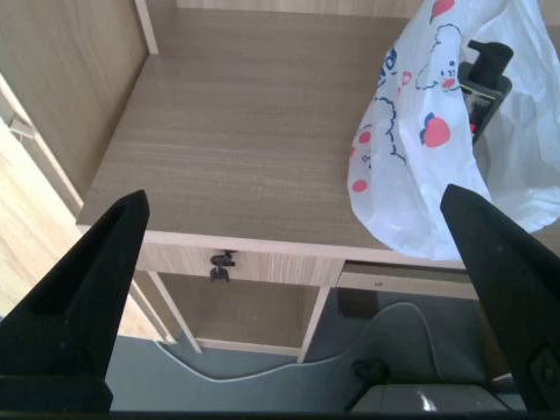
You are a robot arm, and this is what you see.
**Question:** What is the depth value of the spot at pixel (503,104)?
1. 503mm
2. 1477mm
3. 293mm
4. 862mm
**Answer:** 1

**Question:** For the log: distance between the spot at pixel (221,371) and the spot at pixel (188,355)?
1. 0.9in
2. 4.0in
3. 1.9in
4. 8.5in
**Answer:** 2

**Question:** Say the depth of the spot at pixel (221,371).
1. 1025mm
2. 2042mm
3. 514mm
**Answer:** 1

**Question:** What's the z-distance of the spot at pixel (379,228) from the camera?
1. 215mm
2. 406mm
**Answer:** 2

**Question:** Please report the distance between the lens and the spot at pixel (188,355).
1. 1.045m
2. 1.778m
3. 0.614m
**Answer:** 1

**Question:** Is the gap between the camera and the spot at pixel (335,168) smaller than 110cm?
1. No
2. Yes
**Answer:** 2

